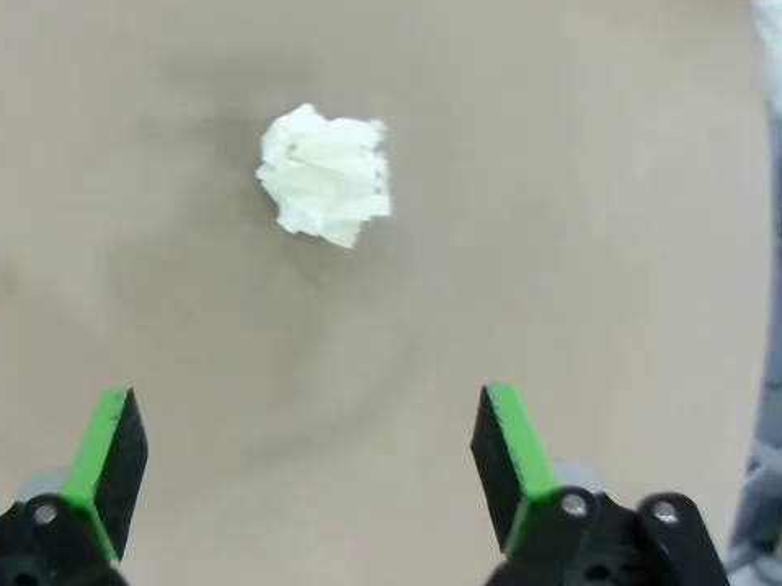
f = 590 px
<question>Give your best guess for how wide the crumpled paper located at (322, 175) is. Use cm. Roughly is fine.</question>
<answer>7 cm</answer>
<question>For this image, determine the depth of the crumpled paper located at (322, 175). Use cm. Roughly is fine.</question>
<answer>29 cm</answer>
